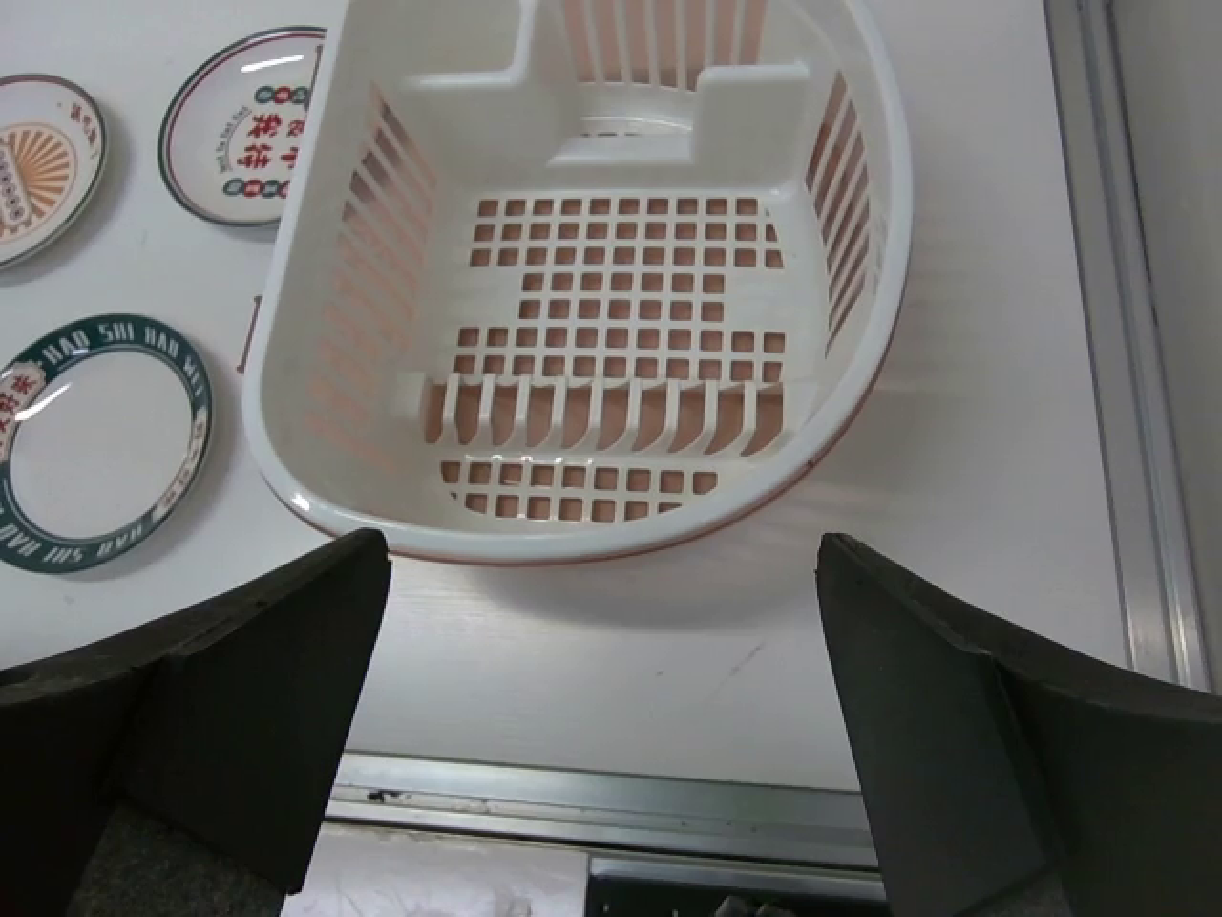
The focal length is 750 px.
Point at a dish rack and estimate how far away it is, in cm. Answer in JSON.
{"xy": [592, 258], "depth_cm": 55.3}
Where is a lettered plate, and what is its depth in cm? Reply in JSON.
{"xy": [52, 128], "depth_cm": 65.9}
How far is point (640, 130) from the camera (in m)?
0.575
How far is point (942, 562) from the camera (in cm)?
47.2
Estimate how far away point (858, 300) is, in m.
0.396
